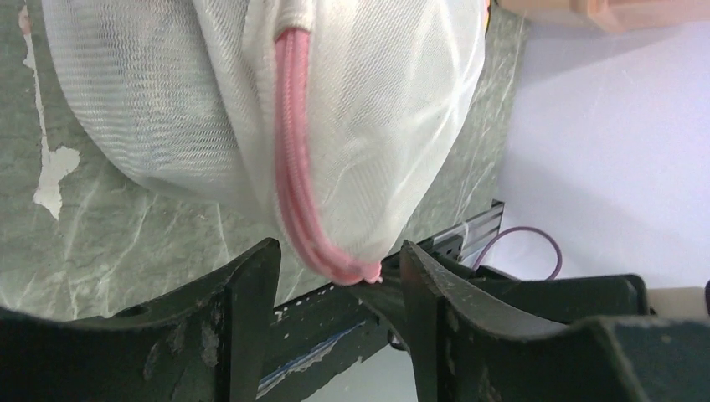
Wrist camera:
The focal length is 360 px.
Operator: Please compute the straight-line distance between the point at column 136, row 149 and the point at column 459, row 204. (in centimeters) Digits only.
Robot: 46.0
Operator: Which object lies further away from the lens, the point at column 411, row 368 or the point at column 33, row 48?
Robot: point at column 411, row 368
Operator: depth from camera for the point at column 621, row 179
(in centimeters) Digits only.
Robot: 55.5
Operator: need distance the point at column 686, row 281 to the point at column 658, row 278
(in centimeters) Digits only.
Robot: 3.1
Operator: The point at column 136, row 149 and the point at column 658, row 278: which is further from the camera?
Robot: point at column 658, row 278
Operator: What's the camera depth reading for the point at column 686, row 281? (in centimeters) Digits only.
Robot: 52.6
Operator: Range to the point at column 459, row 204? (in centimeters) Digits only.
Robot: 52.3
